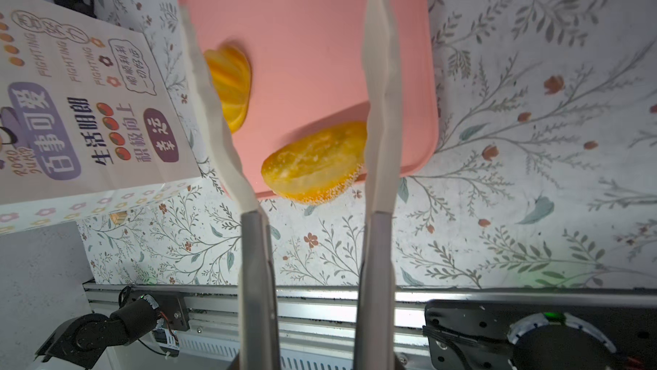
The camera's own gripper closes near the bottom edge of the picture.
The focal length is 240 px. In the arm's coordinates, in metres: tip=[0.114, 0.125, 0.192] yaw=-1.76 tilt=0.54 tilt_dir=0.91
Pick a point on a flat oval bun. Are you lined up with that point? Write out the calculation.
Flat oval bun: at (314, 162)
Going straight down, the gripper lands at: (397, 225)
Error right in the picture ≈ -0.063 m
Error up in the picture ≈ 0.062 m
Picture right, in the arm's axes = (cos(yaw), sin(yaw)) = (cos(-1.76), sin(-1.76)) = (-0.188, -0.982)
Picture up, in the arm's axes = (-sin(yaw), cos(yaw)) = (0.982, -0.188)
Move = error right × picture right + error up × picture up = -0.063 × (-0.188, -0.982) + 0.062 × (0.982, -0.188) = (0.073, 0.050) m
Goal = tip + move = (0.114, 0.125) + (0.073, 0.050) = (0.187, 0.175) m
Length of the move = √(0.073² + 0.050²) = 0.088 m
Lined up (within 0.02 m)? 0.088 ≥ 0.02, so no
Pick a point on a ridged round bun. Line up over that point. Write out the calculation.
Ridged round bun: at (230, 83)
Going straight down, the gripper lands at: (397, 225)
Error right in the picture ≈ -0.178 m
Error up in the picture ≈ 0.139 m
Picture right, in the arm's axes = (cos(yaw), sin(yaw)) = (cos(-1.76), sin(-1.76)) = (-0.188, -0.982)
Picture up, in the arm's axes = (-sin(yaw), cos(yaw)) = (0.982, -0.188)
Move = error right × picture right + error up × picture up = -0.178 × (-0.188, -0.982) + 0.139 × (0.982, -0.188) = (0.170, 0.149) m
Goal = tip + move = (0.114, 0.125) + (0.170, 0.149) = (0.284, 0.274) m
Length of the move = √(0.170² + 0.149²) = 0.226 m
Lined up already (within 0.02 m)? 0.226 ≥ 0.02, so no
